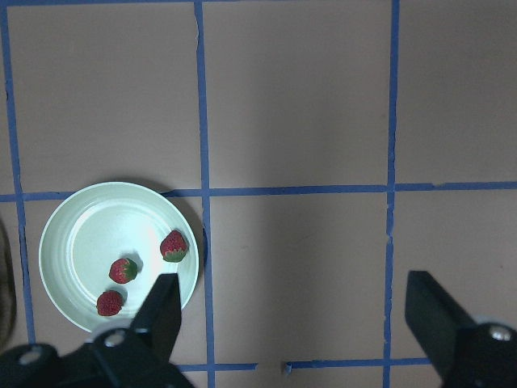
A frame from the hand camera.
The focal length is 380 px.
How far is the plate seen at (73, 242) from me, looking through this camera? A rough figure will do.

48 centimeters

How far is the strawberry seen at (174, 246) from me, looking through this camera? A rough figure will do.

46 centimeters

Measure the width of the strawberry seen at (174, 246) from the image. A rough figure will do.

4 centimeters

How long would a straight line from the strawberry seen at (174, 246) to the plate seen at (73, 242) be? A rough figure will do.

13 centimeters

